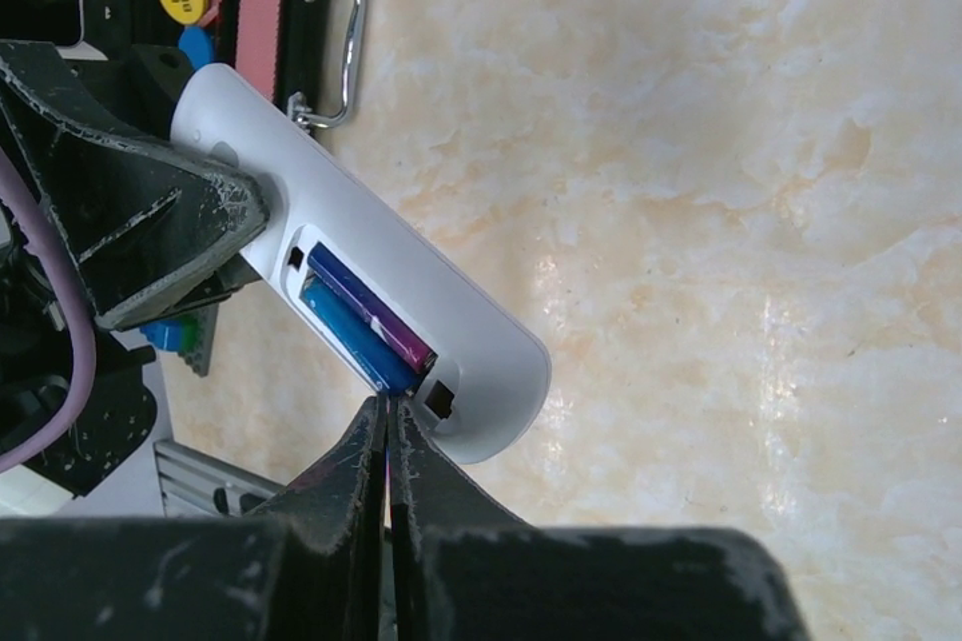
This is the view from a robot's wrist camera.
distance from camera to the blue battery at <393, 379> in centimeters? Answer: 14.5 centimeters
